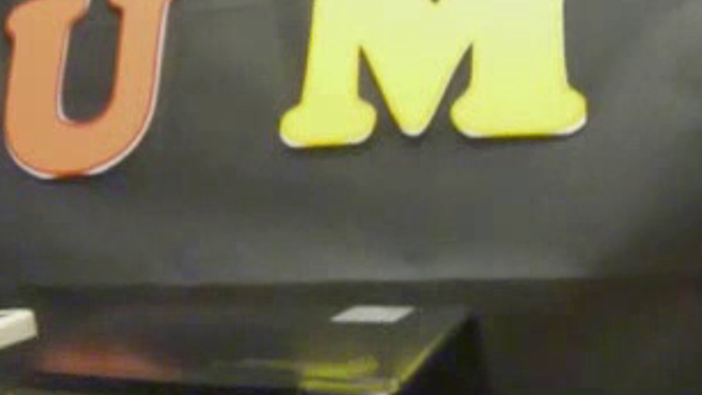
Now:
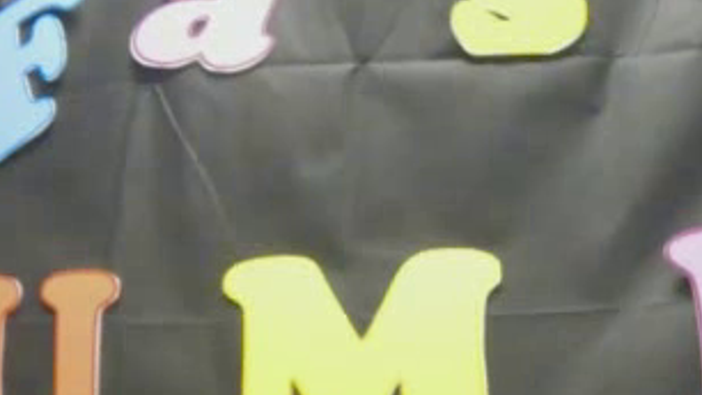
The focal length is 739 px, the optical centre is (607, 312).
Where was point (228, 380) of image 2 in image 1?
[293, 51]
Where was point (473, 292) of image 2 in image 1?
out of view
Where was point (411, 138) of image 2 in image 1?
out of view
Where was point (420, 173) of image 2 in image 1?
out of view
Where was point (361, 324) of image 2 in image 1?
out of view
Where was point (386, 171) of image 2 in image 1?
out of view
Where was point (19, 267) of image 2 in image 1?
out of view
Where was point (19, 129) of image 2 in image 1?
out of view
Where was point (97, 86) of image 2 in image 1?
out of view
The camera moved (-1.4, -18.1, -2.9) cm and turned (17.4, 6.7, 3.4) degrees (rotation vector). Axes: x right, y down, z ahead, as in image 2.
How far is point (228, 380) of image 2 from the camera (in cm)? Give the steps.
In image 1: (293, 51)
Lens distortion: too large to triangulate
Estimated depth ≈ 84.7 cm
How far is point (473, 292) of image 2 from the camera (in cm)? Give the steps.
In image 1: out of view, so can't triangulate
Estimated depth ≈ 93.7 cm
